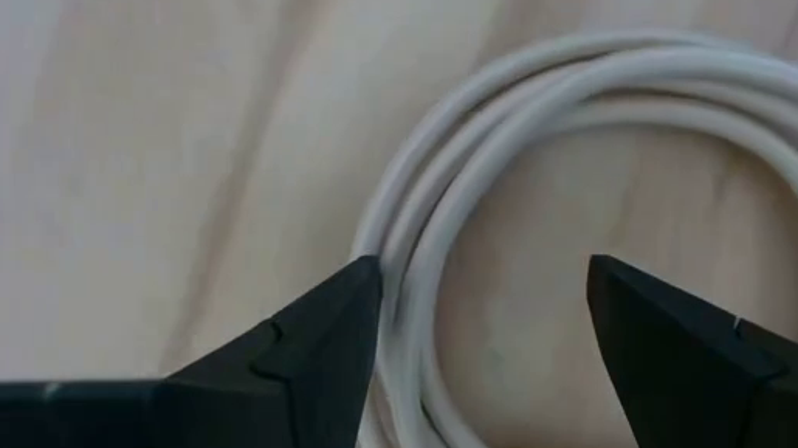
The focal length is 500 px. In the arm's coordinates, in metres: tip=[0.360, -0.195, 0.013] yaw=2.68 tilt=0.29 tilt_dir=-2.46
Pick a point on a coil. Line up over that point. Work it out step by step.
Coil: at (617, 194)
Going straight down, the gripper lands at: (467, 256)
Error right in the picture ~ 0.038 m
Error up in the picture ~ 0.016 m
Picture right, in the arm's axes = (cos(yaw), sin(yaw)) = (cos(2.68), sin(2.68)) = (-0.895, 0.445)
Picture up, in the arm's axes = (-sin(yaw), cos(yaw)) = (-0.445, -0.895)
Move = error right * picture right + error up * picture up = 0.038 * (-0.895, 0.445) + 0.016 * (-0.445, -0.895) = (-0.041, 0.003) m
Goal = tip + move = (0.360, -0.195) + (-0.041, 0.003) = (0.319, -0.192) m
Length of the move = sqrt((-0.041)**2 + 0.003**2) = 0.041 m
Lined up before the move (within 0.02 m)? 0.041 >= 0.02, so no
